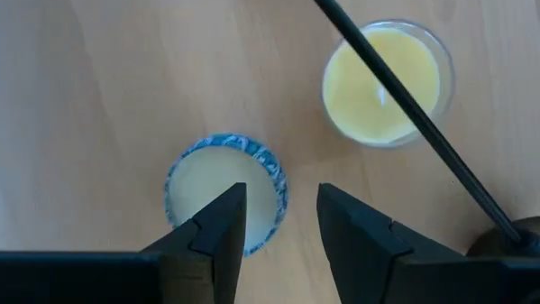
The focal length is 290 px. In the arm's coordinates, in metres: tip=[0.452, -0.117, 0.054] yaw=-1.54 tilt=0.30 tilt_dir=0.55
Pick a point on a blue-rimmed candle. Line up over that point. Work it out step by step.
Blue-rimmed candle: at (204, 177)
Where the gripper would land: (288, 170)
Offset right in the image ≈ -0.038 m
Offset up in the image ≈ 0.000 m
Image right, in the arm's axes = (cos(yaw), sin(yaw)) = (cos(-1.54), sin(-1.54)) = (0.031, -1.000)
Image up, in the arm's axes = (-sin(yaw), cos(yaw)) = (1.000, 0.031)
Move = offset right * image right + offset up * image up = -0.038 * (0.031, -1.000) + 0.000 * (1.000, 0.031) = (-0.001, 0.038) m
New position = tip + move = (0.452, -0.117) + (-0.001, 0.038) = (0.451, -0.079) m
Length of the move = sqrt((-0.001)^2 + 0.038^2) = 0.038 m
Already lined up (within 0.02 m)? 0.038 >= 0.02, so no
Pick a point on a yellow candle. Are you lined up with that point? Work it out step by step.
Yellow candle: at (360, 96)
Where the gripper would land: (288, 170)
Offset right in the image ≈ 0.031 m
Offset up in the image ≈ 0.037 m
Image right, in the arm's axes = (cos(yaw), sin(yaw)) = (cos(-1.54), sin(-1.54)) = (0.031, -1.000)
Image up, in the arm's axes = (-sin(yaw), cos(yaw)) = (1.000, 0.031)
Move = offset right * image right + offset up * image up = 0.031 * (0.031, -1.000) + 0.037 * (1.000, 0.031) = (0.038, -0.030) m
New position = tip + move = (0.452, -0.117) + (0.038, -0.030) = (0.490, -0.147) m
Length of the move = sqrt(0.038^2 + (-0.030)^2) = 0.048 m
Lined up (within 0.02 m)? 0.048 >= 0.02, so no
